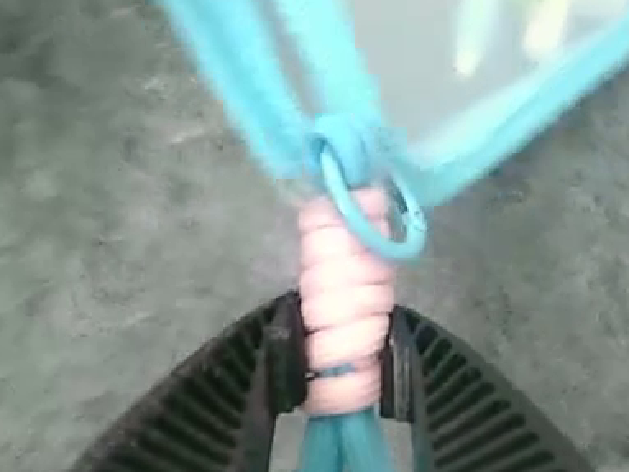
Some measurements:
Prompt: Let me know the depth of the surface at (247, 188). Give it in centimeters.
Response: Depth: 23.5 cm.

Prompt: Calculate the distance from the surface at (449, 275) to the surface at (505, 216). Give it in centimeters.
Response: 2.8 cm or so.

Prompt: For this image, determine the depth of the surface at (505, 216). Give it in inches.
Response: Approximately 9.7 in.

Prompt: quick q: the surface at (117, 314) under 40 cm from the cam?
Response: Yes.

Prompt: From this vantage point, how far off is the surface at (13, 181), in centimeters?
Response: I'd say 22.6 cm.

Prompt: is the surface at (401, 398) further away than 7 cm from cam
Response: Yes.

